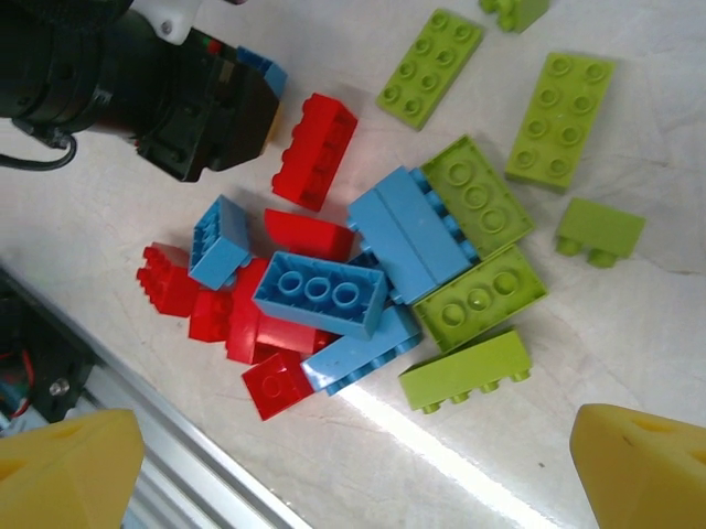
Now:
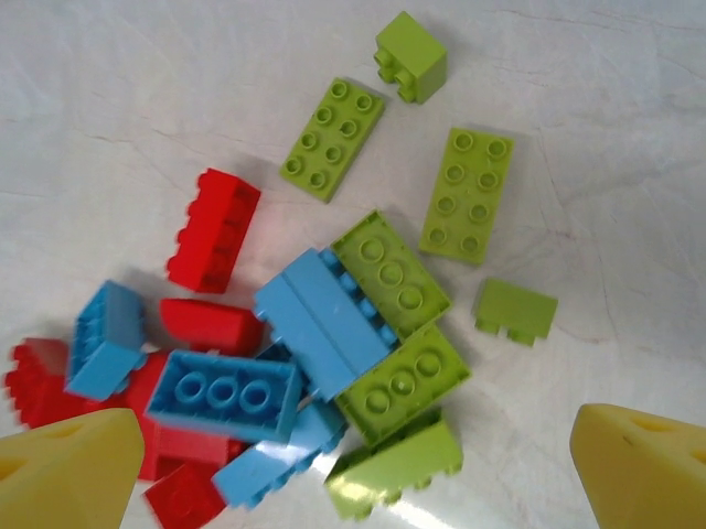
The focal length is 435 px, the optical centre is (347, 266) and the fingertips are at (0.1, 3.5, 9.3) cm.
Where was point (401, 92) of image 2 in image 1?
[500, 20]
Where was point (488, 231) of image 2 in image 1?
[577, 156]
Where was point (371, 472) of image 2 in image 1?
[441, 370]
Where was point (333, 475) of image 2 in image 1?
[407, 372]
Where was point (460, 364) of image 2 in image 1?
[537, 283]
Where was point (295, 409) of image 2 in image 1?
[379, 308]
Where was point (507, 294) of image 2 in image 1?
[592, 212]
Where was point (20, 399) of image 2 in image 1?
[149, 288]
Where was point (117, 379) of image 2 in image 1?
[227, 273]
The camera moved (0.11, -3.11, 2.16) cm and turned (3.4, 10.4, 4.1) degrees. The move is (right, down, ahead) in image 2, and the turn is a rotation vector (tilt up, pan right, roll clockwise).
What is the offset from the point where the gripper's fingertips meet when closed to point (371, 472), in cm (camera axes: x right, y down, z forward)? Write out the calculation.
Same point in image 1: (441, 370)
Lens distortion: small
With the camera's turn undone = (441, 370) rotated by (-3.4, -10.4, -4.1) degrees = (369, 391)
Disparity in y = 391 − 472 = -81 px
Pixels from centre = 391 − 266 = 125 px
Depth = (focal length × move down − pixels from centre × move ahead) ÷ disparity = (435 × (-3.11) − 125 × 2.16) ÷ (-81) = (-1352.85 − 270) ÷ (-81) = -1622.85 ÷ (-81) = 20.0 cm
Right of the camera = (x − centre x) × depth ÷ focal length = (371 − 347) × 20.0 ÷ 435 = 1.1 cm
Down from the camera = (y − centre y) × depth ÷ focal length = (472 − 266) × 20.0 ÷ 435 = 9.5 cm
Offset = (right, down, depth) − fingertips = (1.1, 9.5, 20.0) − (0.1, 3.5, 9.3) = (1.0, 6.0, 10.7) cm
Between the fingers? no
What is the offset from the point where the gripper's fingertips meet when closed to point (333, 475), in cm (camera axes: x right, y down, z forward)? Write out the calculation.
Same point in image 1: (407, 372)
Lens distortion: small
With the camera's turn undone = (407, 372) rotated by (-3.4, -10.4, -4.1) degrees = (336, 397)
Disparity in y = 397 − 475 = -78 px
Pixels from centre = 397 − 266 = 131 px
Depth = (focal length × move down − pixels from centre × move ahead) ÷ disparity = (435 × (-3.11) − 131 × 2.16) ÷ (-78) = (-1352.85 − 282.96) ÷ (-78) = -1635.81 ÷ (-78) = 21.0 cm
Right of the camera ≈ -0.7 cm
Down from the camera ≈ 10.2 cm
Offset = (right, down, depth) − fingertips = (-0.7, 10.2, 21.0) − (0.1, 3.5, 9.3) = (-0.8, 6.7, 11.7) cm
Between the fingers? no
